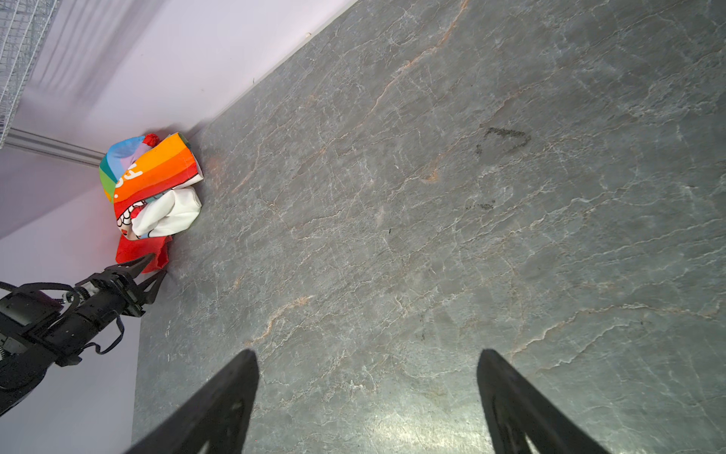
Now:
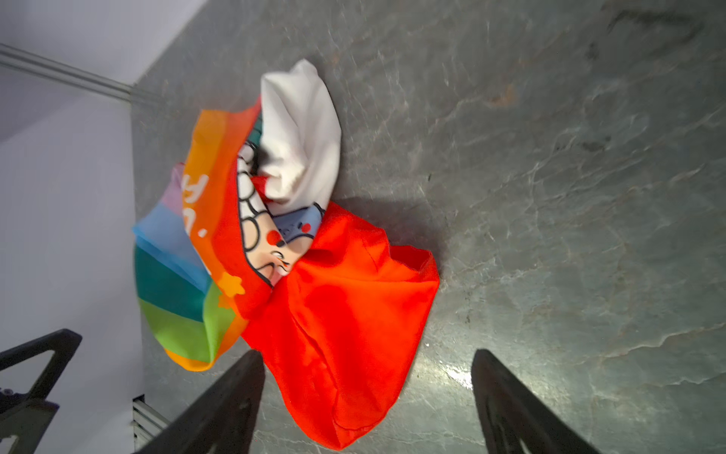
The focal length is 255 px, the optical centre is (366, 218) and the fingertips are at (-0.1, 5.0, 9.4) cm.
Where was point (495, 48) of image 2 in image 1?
[425, 147]
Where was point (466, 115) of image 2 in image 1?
[410, 188]
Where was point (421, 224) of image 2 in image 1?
[386, 265]
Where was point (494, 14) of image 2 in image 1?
[422, 127]
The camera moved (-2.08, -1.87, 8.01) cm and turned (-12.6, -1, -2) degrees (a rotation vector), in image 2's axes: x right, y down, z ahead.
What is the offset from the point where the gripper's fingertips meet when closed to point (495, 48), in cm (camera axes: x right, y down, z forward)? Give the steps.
Same point in image 1: (425, 147)
Lens distortion: small
With the camera's turn undone = (425, 147) rotated by (12.6, 1, 2) degrees = (439, 84)
Disparity in x = 439 - 495 = -56 px
Pixels from centre = 439 - 366 = 73 px
Depth = (focal length * move right - pixels from centre * move ahead) / disparity = (255 * (-2.08) - 73 * 8.01) / (-56) = (-530.4 - 584.73) / (-56) = -1115.13 / (-56) = 19.9 cm
Right of the camera ≈ 10.0 cm
Down from the camera ≈ -12.4 cm
From the fingertips = (right, down, depth) - fingertips = (10.0, -12.4, 19.9) - (-0.1, 5.0, 9.4) = (10.1, -17.4, 10.5) cm
Would closing now pinch that exact spot? no
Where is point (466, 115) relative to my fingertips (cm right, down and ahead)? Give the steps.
Same point in image 1: (410, 188)
Lens distortion: small
With the camera's turn undone = (410, 188) rotated by (12.6, 1, 2) degrees = (419, 130)
Disparity in x = 419 - 466 = -47 px
Pixels from centre = 419 - 366 = 53 px
Depth = (focal length * move right - pixels from centre * move ahead) / disparity = (255 * (-2.08) - 53 * 8.01) / (-47) = (-530.4 - 424.53) / (-47) = -954.93 / (-47) = 20.3 cm
Right of the camera ≈ 7.9 cm
Down from the camera ≈ -7.7 cm
From the fingertips = (right, down, depth) - fingertips = (7.9, -7.7, 20.3) - (-0.1, 5.0, 9.4) = (8.0, -12.7, 10.9) cm
Would closing now pinch that exact spot? no
